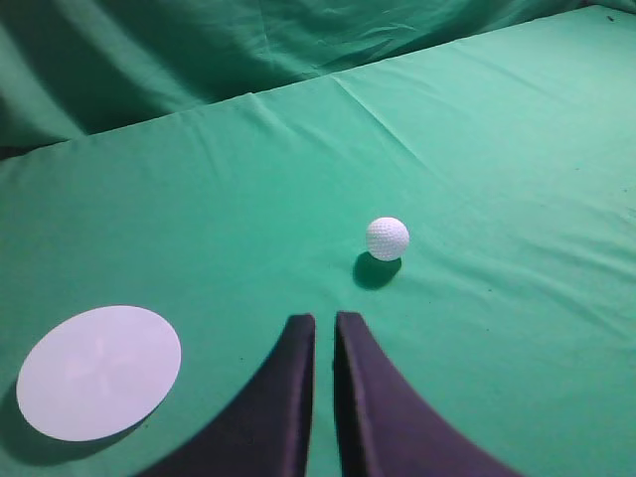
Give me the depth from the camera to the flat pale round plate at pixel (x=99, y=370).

384 mm

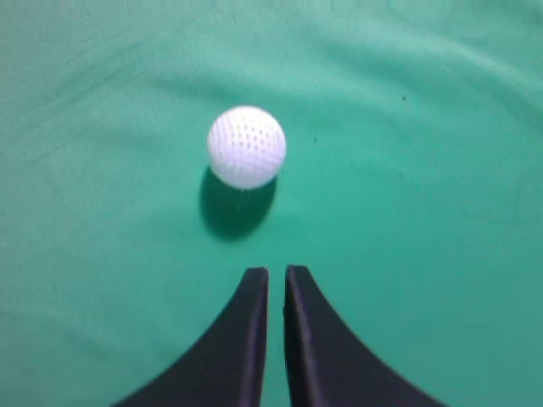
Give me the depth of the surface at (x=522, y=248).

225 mm

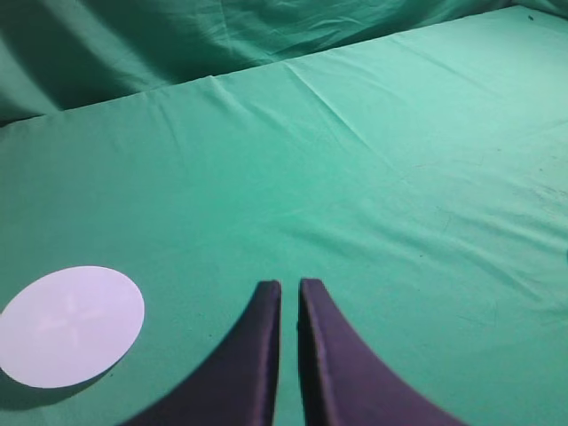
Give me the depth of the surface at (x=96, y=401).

334 mm

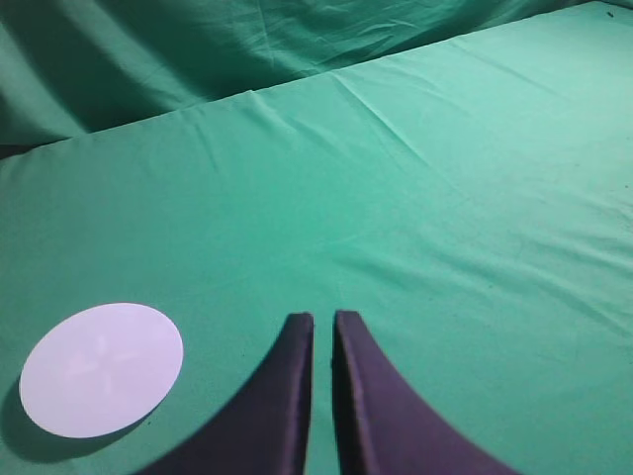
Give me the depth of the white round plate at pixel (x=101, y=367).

383 mm

